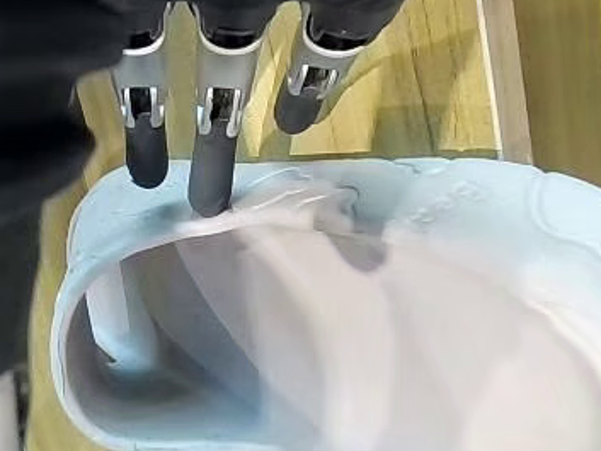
Of the spot at pixel (523, 383) and the spot at pixel (545, 11), which has the smaller depth? Tell me briefly.

Going with the spot at pixel (523, 383).

How far away from the viewer does the spot at pixel (283, 225) sit? Tell me briefly.

Maybe 0.150 metres.

I'd like to know the distance between the spot at pixel (440, 353) and the spot at pixel (564, 390). Tell me briefly.

It comes to 0.027 metres.

In this picture, how far from the camera is the spot at pixel (324, 169)? Tell me briefly.

I'd estimate 0.150 metres.

Report the depth value at the spot at pixel (426, 324). Tell me briefly.

0.144 metres, roughly.

Tell me the distance from the viewpoint to the spot at pixel (564, 390). Tell me briefly.

The camera is 0.127 metres from the spot at pixel (564, 390).

Depth of the spot at pixel (440, 353) from the viewer? Tell me briefly.

0.144 metres, roughly.

